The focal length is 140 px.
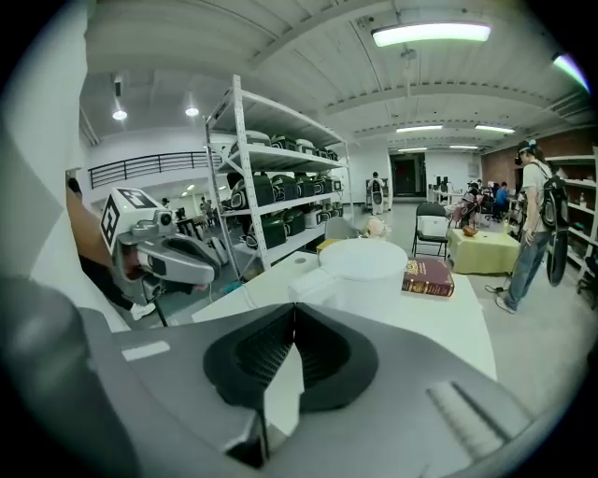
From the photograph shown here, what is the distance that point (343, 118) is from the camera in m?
3.004

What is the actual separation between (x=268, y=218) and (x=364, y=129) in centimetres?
473.5

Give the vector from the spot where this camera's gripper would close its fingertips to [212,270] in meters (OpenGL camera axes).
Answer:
(-0.088, 0.013, -0.038)

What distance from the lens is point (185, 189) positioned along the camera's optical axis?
5.289 m

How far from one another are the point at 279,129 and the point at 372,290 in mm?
1803

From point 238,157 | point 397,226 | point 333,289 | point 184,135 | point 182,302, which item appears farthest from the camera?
point 184,135

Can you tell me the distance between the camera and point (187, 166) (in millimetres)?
5121

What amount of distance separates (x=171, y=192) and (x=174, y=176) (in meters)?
0.709

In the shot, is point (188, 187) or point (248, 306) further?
point (188, 187)

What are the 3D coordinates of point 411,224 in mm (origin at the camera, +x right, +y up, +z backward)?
(3014, 285, -3106)

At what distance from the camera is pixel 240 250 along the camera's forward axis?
1289 mm

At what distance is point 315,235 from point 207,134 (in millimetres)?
1475

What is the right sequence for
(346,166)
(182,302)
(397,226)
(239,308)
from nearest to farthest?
(239,308) → (182,302) → (346,166) → (397,226)

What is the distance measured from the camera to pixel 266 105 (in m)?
0.901

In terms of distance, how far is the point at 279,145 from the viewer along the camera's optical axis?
1.209m

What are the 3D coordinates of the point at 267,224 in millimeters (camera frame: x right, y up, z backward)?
(-241, 91, -1169)

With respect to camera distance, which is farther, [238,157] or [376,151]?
[376,151]

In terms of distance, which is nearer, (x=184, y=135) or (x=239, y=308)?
(x=239, y=308)

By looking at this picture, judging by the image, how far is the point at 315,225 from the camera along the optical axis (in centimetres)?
168.8

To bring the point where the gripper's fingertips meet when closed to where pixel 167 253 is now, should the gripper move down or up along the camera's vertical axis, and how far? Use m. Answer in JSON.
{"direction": "up", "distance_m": 0.033}

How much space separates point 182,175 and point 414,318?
776.5 centimetres

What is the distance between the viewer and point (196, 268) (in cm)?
13.6

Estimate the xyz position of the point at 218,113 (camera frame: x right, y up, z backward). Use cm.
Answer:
(-66.8, 104.3, -89.0)

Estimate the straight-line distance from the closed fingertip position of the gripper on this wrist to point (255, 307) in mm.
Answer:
387

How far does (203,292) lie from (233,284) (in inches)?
13.82

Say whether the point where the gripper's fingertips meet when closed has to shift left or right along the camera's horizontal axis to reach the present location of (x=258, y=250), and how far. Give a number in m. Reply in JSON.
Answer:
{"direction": "left", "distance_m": 0.278}

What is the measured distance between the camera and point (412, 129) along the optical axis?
2.505 meters
